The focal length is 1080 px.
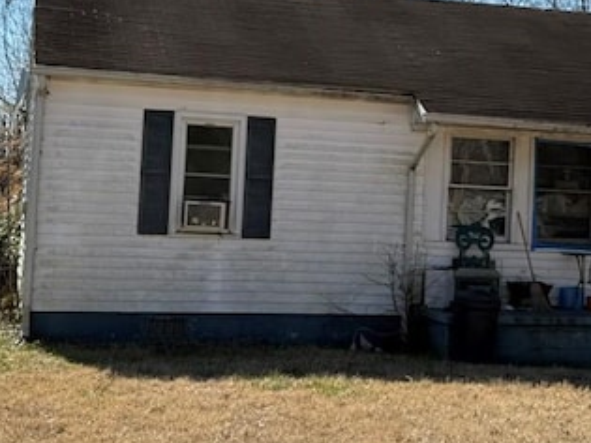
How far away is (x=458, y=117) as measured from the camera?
11.9 metres

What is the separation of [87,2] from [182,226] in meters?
3.27

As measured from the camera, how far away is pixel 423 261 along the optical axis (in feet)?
41.1

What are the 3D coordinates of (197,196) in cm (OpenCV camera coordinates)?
(-109, -29, 1228)

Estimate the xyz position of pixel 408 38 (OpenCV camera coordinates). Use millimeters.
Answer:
(1500, -2442, 14261)

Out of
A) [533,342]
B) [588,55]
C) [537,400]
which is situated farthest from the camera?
[588,55]

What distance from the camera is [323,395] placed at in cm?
907

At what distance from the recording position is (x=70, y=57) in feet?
38.5

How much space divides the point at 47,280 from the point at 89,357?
1291 millimetres

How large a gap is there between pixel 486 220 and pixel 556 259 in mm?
974

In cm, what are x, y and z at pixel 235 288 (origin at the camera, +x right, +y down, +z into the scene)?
(-67, 74, 1235)

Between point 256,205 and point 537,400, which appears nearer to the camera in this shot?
point 537,400

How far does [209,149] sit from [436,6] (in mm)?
5156

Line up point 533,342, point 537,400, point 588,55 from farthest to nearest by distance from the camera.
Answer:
point 588,55, point 533,342, point 537,400

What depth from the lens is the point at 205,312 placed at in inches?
484

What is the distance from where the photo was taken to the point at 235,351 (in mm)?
11680

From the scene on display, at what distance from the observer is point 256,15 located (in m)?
14.2

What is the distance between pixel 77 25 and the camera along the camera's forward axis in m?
12.6

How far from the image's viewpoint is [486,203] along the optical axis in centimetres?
1279

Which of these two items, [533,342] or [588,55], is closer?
[533,342]

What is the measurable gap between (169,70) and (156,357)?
123 inches

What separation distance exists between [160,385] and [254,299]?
125 inches

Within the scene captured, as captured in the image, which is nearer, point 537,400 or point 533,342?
point 537,400
